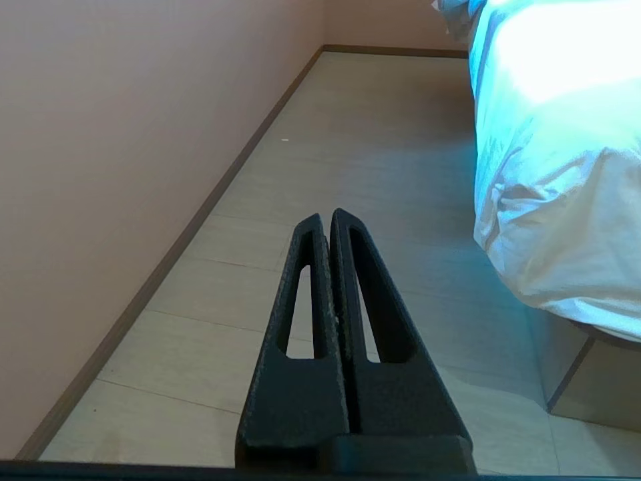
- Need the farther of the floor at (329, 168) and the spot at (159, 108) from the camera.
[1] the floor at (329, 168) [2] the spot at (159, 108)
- [1]
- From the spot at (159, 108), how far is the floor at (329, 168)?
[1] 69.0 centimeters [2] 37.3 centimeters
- [1]
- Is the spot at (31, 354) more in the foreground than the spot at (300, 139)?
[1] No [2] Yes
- [2]
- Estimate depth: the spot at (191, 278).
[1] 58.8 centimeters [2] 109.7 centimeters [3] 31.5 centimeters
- [2]
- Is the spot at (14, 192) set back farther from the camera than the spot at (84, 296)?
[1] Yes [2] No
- [2]
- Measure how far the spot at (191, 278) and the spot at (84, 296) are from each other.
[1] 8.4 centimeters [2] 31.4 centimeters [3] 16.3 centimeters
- [2]
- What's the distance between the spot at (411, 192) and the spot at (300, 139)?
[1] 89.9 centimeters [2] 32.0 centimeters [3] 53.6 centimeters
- [3]
